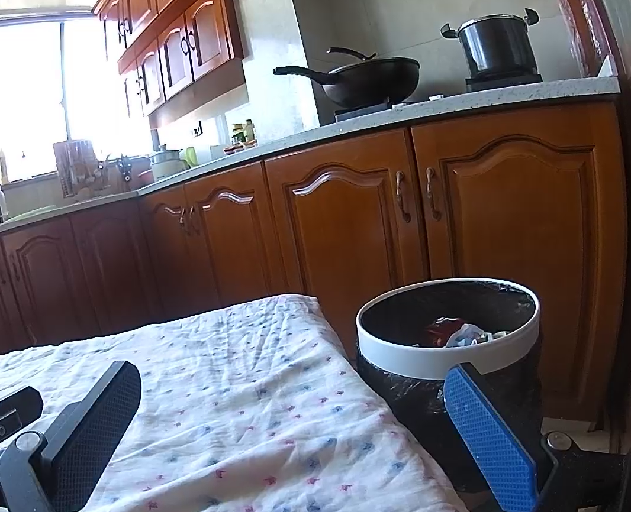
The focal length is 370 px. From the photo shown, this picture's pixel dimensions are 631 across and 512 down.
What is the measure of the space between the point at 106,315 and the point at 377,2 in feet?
5.840

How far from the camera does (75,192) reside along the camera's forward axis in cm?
160.2

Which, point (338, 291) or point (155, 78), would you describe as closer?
point (338, 291)

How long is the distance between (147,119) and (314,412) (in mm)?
2201

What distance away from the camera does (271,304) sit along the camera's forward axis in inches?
21.81

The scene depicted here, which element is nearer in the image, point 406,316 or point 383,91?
point 406,316

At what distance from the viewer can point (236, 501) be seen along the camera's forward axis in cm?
18.8

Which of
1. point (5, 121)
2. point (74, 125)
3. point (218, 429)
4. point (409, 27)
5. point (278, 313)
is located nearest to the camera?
point (218, 429)

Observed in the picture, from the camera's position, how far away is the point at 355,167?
0.844m

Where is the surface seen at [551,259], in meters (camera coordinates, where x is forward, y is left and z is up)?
(0.628, -0.477, -0.007)

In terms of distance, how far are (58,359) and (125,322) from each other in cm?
121.9

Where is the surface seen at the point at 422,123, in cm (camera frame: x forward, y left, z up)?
(71.4, -22.9, 27.7)

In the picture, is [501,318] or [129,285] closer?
[501,318]

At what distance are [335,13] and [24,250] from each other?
5.383ft

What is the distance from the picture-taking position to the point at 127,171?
5.958 feet

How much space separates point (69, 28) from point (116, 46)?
504 millimetres

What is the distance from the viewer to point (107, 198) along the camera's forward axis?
1454 mm

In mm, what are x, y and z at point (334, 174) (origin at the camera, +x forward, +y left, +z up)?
(885, -48, 201)

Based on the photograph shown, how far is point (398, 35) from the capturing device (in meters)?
1.190

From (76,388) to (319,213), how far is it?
72.1 cm

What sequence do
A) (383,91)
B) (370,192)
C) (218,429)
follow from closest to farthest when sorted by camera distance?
(218,429) < (370,192) < (383,91)

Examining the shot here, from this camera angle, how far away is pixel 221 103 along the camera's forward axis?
1845mm

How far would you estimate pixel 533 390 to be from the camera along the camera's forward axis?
0.293 metres
